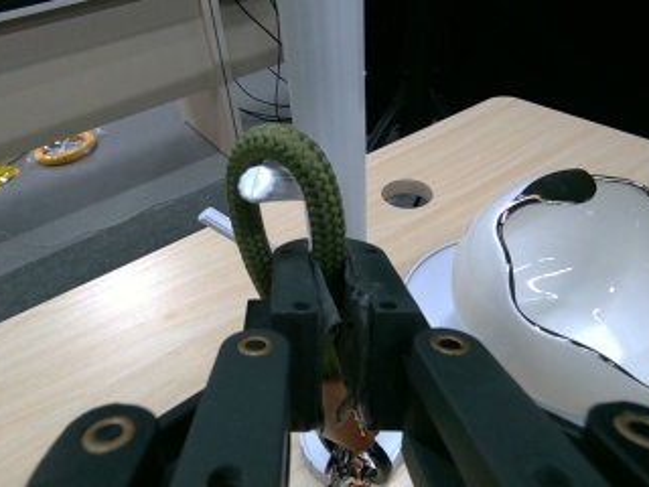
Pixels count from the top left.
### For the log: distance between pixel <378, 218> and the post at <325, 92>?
About 31.5 cm, straight-line.

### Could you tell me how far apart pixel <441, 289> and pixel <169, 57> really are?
138.2 cm

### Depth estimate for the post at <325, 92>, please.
I'd say 10.9 cm.

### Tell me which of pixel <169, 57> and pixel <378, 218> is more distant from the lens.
pixel <169, 57>

